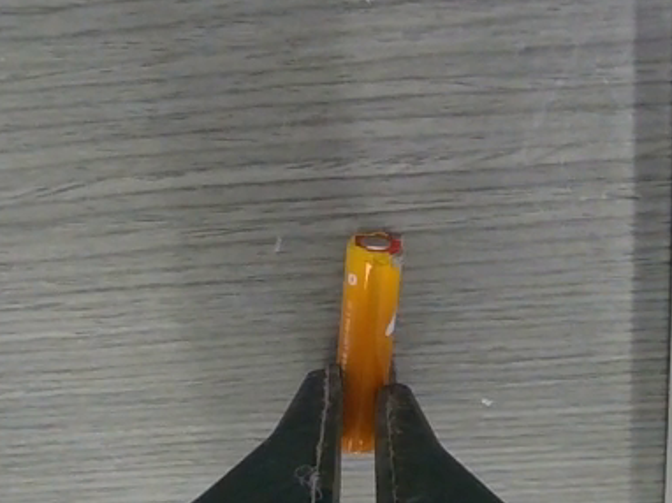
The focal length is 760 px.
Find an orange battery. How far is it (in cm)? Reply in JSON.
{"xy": [373, 248], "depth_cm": 13.5}
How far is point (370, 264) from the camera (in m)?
0.134
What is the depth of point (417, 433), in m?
0.113
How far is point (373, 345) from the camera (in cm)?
13.9
